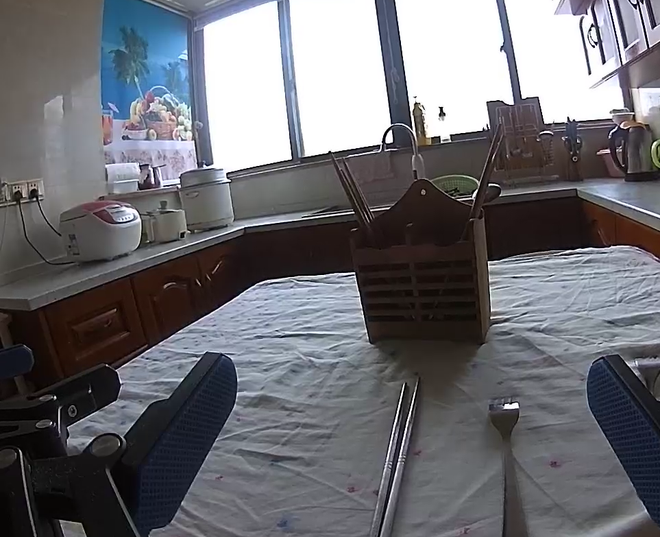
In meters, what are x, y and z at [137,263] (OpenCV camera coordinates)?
(-0.637, -0.007, 1.289)

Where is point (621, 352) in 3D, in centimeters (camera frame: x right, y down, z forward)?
(27.3, 8.7, 32.9)

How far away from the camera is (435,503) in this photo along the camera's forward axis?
0.229 meters

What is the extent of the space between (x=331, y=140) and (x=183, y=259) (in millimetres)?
1302

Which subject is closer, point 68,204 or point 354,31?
point 68,204

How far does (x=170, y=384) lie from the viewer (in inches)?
18.38

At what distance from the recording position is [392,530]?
21.4 centimetres

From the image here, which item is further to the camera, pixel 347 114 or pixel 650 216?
pixel 347 114

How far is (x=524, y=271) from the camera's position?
0.660m

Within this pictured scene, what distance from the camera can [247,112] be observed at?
259.1 centimetres

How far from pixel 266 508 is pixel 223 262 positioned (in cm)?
156.9

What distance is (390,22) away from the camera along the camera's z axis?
2142 mm

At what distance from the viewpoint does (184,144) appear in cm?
254.2

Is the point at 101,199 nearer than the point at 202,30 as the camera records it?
Yes

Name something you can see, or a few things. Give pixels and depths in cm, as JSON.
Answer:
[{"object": "fork", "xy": [508, 476], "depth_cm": 23.1}]

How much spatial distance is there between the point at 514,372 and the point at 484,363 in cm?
3.9

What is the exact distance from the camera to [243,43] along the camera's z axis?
2.492m

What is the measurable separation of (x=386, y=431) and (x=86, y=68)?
6.767 ft
